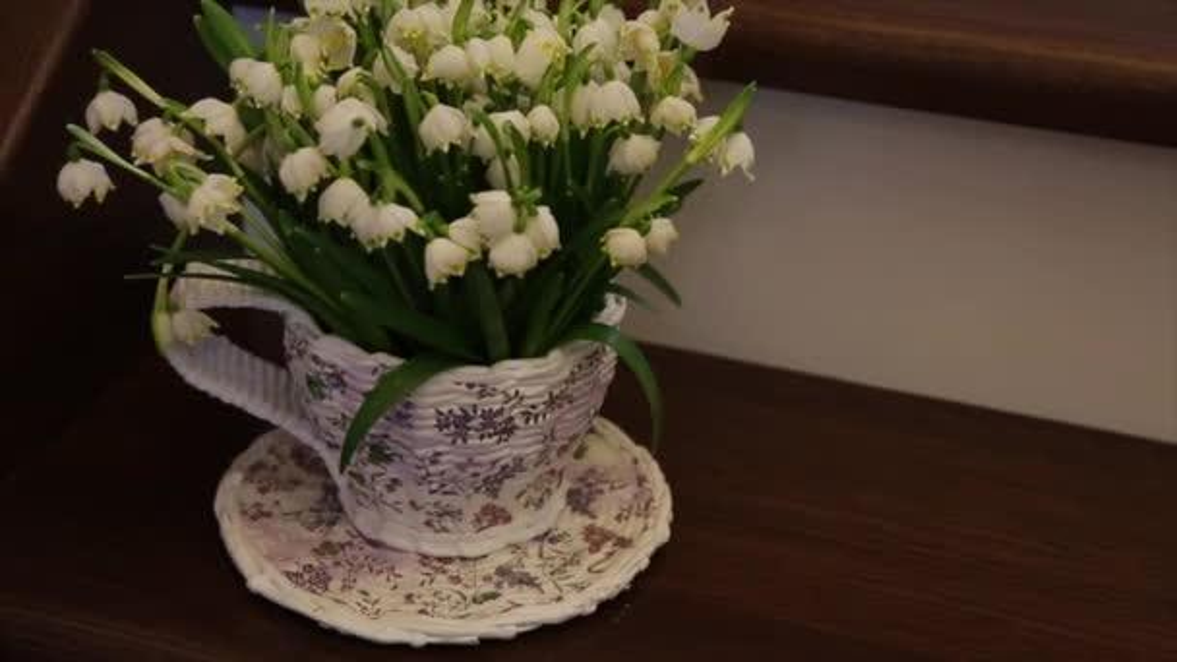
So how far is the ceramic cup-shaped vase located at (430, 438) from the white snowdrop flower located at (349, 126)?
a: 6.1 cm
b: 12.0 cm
b
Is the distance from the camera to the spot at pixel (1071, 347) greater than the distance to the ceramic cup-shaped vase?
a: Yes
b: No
a
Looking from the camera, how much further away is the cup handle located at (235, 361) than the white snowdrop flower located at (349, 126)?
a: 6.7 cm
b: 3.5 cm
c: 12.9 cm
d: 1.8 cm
c
